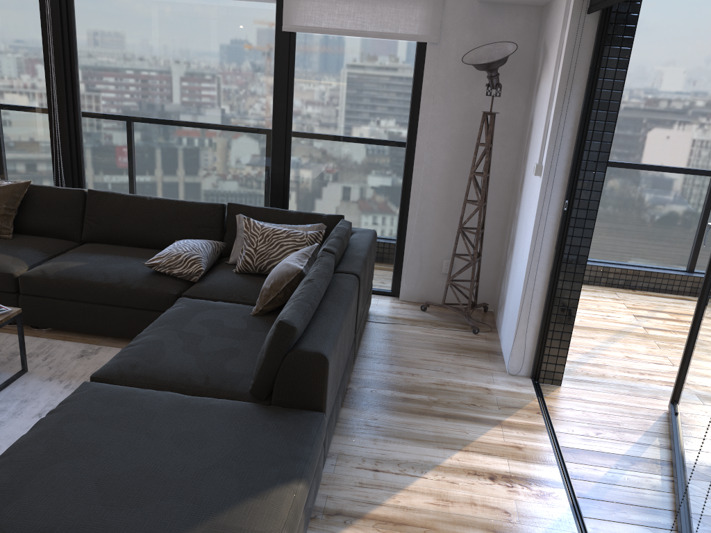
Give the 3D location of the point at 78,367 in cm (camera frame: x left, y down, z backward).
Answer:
(145, 48, -323)

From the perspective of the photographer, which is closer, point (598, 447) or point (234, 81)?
point (598, 447)

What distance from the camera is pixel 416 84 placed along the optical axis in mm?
4129

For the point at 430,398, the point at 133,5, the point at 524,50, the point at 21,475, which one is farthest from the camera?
the point at 133,5

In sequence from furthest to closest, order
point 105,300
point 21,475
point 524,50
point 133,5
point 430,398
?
point 133,5
point 524,50
point 105,300
point 430,398
point 21,475

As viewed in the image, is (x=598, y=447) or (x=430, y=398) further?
(x=430, y=398)

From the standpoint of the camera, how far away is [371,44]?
4106 mm

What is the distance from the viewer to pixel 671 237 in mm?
5256

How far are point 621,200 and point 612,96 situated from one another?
2.41 metres

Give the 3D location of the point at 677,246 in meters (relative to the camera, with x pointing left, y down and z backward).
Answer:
(-2.76, -0.26, -5.27)

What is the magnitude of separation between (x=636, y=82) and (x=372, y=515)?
3987 cm

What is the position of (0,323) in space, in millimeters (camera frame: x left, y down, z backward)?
(1671, 222, -2897)

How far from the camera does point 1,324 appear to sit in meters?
2.90

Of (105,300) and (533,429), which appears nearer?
(533,429)

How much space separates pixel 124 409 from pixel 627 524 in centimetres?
201

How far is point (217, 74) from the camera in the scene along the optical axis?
4.29 metres

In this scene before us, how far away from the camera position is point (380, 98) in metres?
4.21

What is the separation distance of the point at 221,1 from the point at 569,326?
10.1 ft

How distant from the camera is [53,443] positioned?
2012mm

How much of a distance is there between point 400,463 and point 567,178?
5.49 feet

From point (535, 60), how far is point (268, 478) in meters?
3.10

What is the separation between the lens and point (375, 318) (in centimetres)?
419

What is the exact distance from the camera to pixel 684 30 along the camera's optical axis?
34735mm
